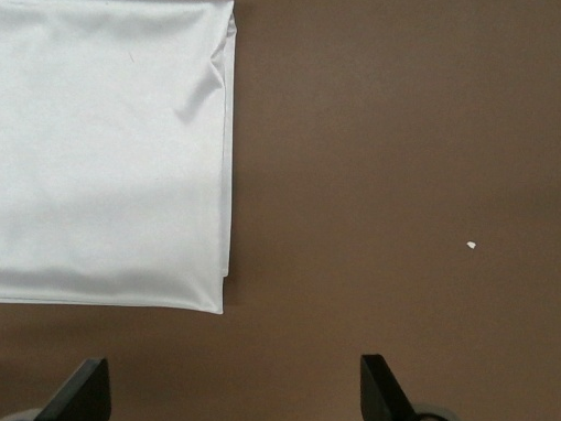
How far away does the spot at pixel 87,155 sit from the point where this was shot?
roughly 47.5 centimeters
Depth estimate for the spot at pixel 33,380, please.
roughly 52.6 centimeters
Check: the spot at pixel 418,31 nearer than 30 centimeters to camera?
no
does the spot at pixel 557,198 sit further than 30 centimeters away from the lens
yes
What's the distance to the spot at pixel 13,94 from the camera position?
roughly 45.9 centimeters
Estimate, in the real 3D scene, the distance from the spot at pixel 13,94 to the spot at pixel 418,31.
roughly 45.4 centimeters
